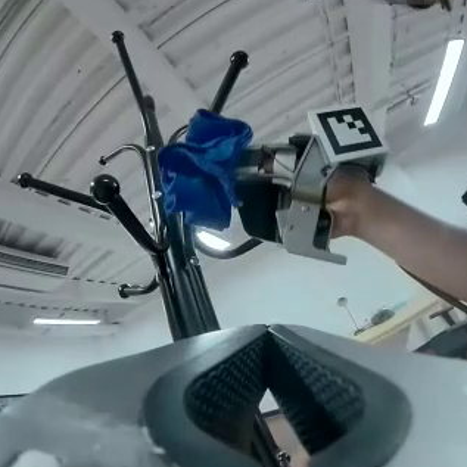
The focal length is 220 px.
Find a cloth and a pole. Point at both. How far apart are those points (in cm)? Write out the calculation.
Cloth: at (202, 167), depth ~ 20.3 cm
Pole: at (187, 286), depth ~ 21.0 cm
Difference in the image plane ~ 11.8 cm
Depth difference = 21.0 - 20.3 = 0.7 cm
Distance = sqrt(difference in the image plane**2 + depth difference**2) = sqrt(11.8**2 + 0.7**2) = 11.8 cm
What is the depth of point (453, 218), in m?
2.620
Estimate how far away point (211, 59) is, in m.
1.466
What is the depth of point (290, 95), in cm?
205.4
